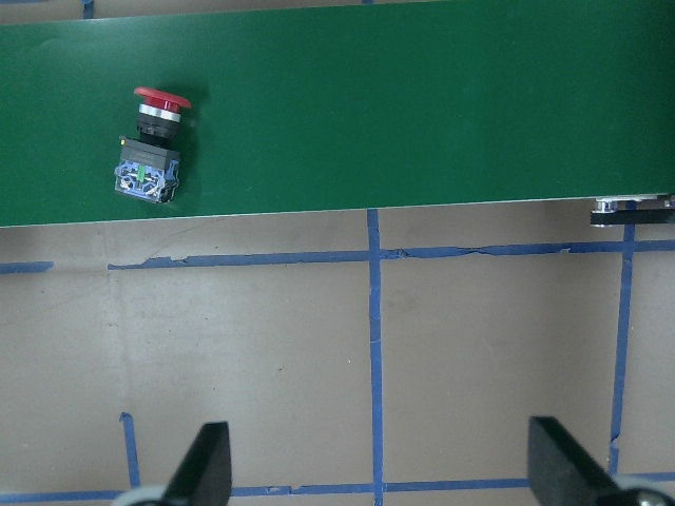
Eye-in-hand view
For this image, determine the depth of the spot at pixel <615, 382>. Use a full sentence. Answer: Seen from the camera, the spot at pixel <615, 382> lies at a depth of 0.477 metres.
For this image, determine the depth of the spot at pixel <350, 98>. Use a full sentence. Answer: Seen from the camera, the spot at pixel <350, 98> lies at a depth of 0.369 metres.
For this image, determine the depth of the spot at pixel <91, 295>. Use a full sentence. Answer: Seen from the camera, the spot at pixel <91, 295> lies at a depth of 0.463 metres.
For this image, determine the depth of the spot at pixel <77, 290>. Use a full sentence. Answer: Seen from the camera, the spot at pixel <77, 290> lies at a depth of 0.462 metres.
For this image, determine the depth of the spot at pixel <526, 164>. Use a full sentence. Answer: Seen from the camera, the spot at pixel <526, 164> lies at a depth of 0.373 metres.
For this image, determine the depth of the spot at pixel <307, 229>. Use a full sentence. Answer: Seen from the camera, the spot at pixel <307, 229> lies at a depth of 0.453 metres.
